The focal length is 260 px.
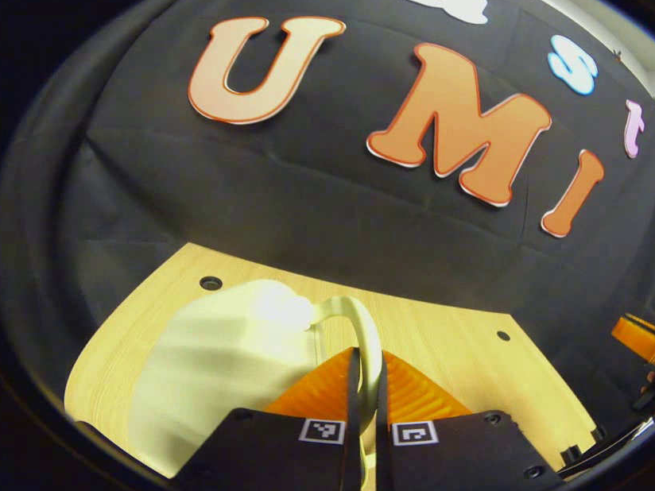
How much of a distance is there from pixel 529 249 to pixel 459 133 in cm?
45.0

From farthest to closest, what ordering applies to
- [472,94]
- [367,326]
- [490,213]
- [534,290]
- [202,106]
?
[534,290] → [490,213] → [202,106] → [472,94] → [367,326]

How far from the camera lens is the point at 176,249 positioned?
0.72 meters

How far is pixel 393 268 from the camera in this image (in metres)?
0.66

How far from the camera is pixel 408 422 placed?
65 millimetres

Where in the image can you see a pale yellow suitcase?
[212,365]

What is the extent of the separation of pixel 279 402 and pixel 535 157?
70.3cm

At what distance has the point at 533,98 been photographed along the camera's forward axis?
35.1cm

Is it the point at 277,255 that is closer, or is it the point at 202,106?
the point at 202,106

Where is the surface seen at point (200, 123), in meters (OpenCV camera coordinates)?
(-0.305, -0.309, 0.471)

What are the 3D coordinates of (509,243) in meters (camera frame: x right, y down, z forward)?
(0.494, -0.005, 0.570)

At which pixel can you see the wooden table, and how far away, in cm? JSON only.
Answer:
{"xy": [449, 349], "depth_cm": 56.4}

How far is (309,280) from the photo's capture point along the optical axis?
717 mm

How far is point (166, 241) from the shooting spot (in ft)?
2.29

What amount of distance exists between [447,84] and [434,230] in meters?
0.39

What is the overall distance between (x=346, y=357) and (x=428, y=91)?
1.753 ft

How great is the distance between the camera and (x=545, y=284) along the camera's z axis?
0.64 metres

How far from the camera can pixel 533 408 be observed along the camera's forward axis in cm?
35.1

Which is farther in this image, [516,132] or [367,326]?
[516,132]
